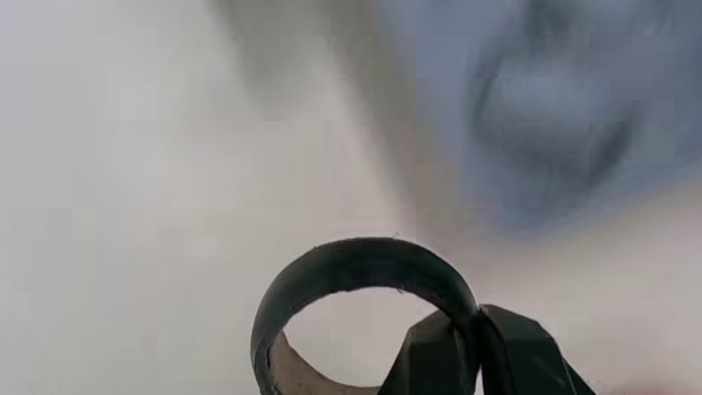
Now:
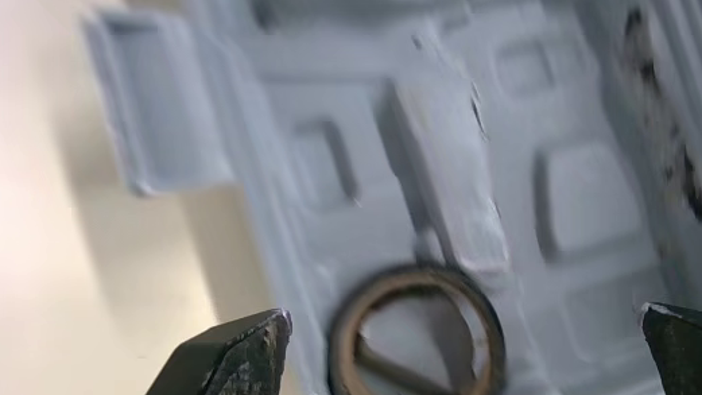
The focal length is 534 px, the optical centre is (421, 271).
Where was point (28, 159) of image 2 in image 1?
[188, 10]
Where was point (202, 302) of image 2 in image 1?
[349, 117]
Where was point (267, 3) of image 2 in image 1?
out of view
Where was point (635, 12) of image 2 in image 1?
out of view
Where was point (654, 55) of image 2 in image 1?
out of view
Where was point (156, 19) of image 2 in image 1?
out of view
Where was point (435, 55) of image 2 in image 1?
out of view
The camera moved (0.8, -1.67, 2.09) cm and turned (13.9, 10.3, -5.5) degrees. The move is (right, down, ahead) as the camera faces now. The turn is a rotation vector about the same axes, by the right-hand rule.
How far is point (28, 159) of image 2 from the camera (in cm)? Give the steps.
Match in image 1: (188, 10)
Lens distortion: small
Corrected for the turn = (188, 10) rotated by (-13.9, -10.3, 5.5) degrees = (112, 115)
Parallax in x = 112 − 28 = 84 px
Pixels from centre = 112 − 421 = -309 px
Depth = (focal length × move right − pixels from centre × move ahead) / parallax = (534 × 0.8 − (-309) × 2.09) / 84 = (427.2 − (-645.81)) / 84 = 1073.01 / 84 = 12.8 cm
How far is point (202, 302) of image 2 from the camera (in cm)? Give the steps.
Match in image 1: (349, 117)
Lens distortion: small
Corrected for the turn = (349, 117) rotated by (-13.9, -10.3, 5.5) degrees = (262, 237)
Parallax in y = 237 − 302 = -65 px
Pixels from centre = 237 − 271 = -34 px
Depth = (focal length × move down − pixels from centre × move ahead) / parallax = (534 × (-1.67) − (-34) × 2.09) / (-65) = (-891.78 − (-71.06)) / (-65) = -820.72 / (-65) = 12.6 cm
